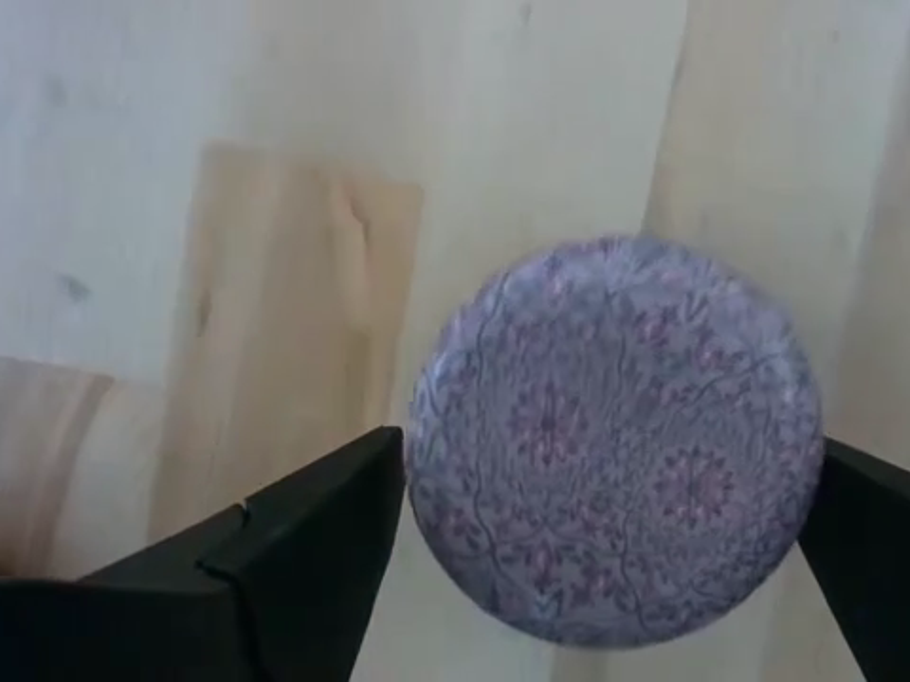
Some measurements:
Looking at the picture, what's the actual width of the pink holder? Report lengths in inches.
Answer:
2.3 in.
How far away from the viewer does the pink holder sit? Report lengths in inches.
Answer:
3.4 in.
